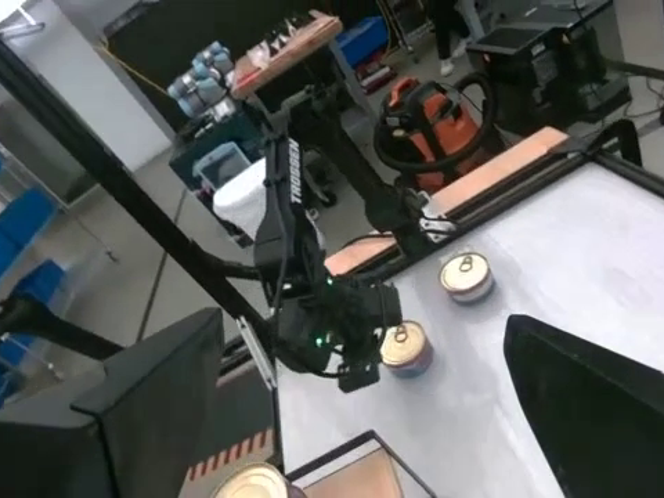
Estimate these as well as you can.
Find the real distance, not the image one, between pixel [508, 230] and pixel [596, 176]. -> 0.2 m
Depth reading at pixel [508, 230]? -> 0.8 m
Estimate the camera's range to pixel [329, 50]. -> 2.9 m
